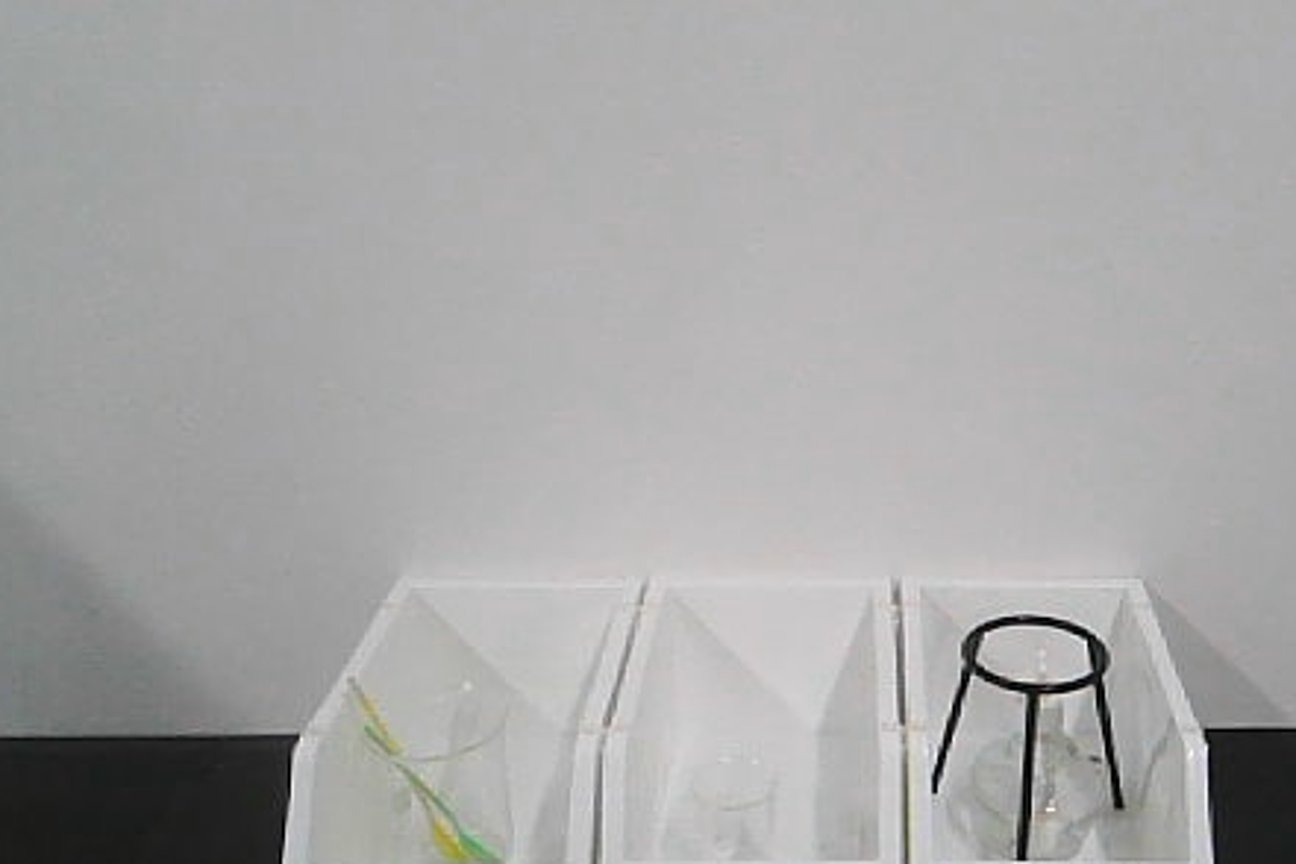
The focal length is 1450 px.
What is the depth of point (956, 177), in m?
0.815
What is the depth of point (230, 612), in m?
0.931
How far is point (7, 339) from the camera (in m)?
0.846
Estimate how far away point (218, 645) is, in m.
0.939
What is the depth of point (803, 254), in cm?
83.3
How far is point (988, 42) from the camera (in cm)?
78.4
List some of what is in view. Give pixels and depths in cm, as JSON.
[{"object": "clear glass beaker", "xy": [445, 730], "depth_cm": 92.8}, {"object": "small clear glass dish", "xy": [727, 809], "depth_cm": 85.4}]
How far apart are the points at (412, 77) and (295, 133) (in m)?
0.077
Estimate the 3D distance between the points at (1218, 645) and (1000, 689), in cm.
14.4
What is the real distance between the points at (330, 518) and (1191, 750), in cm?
53.7
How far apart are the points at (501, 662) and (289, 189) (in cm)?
30.9
